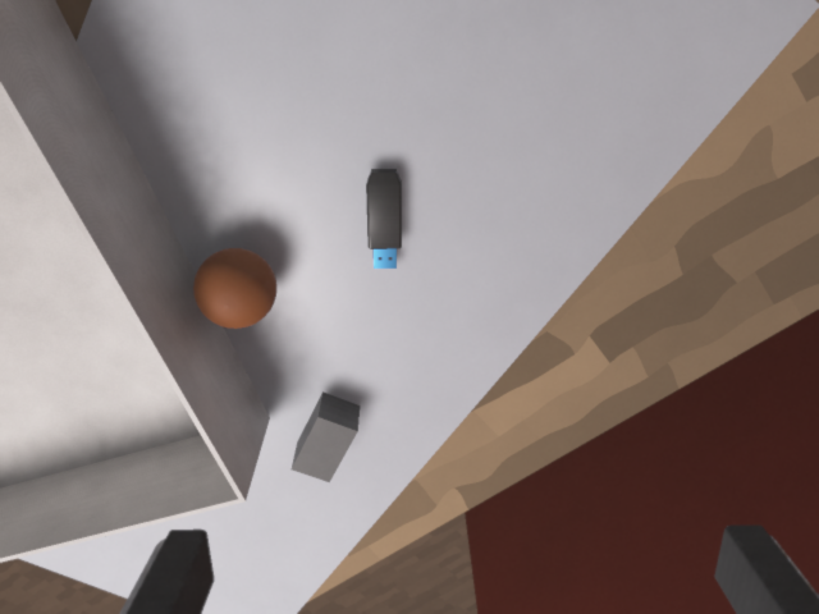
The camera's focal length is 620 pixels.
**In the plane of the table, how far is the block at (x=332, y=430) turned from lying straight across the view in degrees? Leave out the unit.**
64

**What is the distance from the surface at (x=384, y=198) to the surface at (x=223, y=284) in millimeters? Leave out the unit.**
86

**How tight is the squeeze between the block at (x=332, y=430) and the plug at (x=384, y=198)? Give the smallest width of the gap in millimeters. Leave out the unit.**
87

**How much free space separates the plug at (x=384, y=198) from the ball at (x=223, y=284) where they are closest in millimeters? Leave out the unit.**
48

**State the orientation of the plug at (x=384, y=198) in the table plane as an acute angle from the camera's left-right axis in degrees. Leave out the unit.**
90

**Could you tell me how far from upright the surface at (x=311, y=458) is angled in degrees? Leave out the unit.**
90

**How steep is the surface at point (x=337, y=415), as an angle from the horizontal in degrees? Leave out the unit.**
90

